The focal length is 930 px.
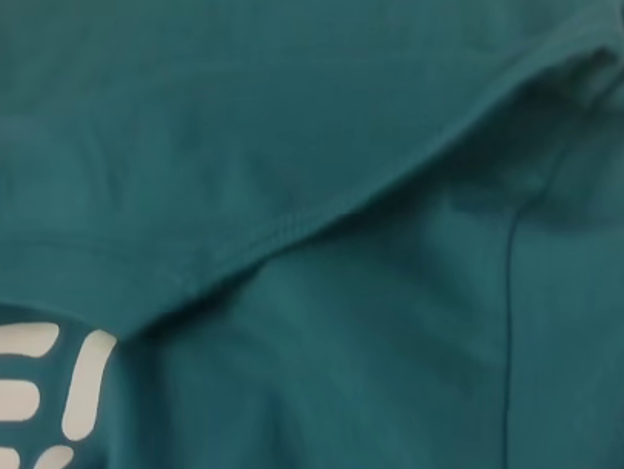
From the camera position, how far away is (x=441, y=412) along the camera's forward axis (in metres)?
0.24

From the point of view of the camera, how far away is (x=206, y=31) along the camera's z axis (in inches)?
14.30

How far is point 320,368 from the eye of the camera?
0.843 ft

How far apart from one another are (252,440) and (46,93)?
7.35 inches

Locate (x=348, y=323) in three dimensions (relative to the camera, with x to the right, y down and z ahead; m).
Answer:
(0.010, 0.025, 0.260)

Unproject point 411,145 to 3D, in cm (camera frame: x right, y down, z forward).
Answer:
(3.0, -2.7, 28.9)

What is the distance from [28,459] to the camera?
27.4 centimetres

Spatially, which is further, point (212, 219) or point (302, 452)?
point (212, 219)

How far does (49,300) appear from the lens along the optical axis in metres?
0.31

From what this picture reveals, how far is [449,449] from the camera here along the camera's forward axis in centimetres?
23.0

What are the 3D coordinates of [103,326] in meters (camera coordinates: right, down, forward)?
(-0.066, 0.029, 0.293)

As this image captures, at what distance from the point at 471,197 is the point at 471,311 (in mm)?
35

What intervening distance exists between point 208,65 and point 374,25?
0.06 m

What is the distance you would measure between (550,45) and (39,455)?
7.36 inches

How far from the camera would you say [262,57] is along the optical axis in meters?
0.34

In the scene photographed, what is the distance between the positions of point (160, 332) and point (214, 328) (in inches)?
0.72

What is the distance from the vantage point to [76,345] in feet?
0.96

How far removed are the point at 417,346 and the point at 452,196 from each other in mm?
47

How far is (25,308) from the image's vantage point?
0.31 m

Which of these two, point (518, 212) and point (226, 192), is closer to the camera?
point (518, 212)

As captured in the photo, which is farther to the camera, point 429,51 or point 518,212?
point 429,51
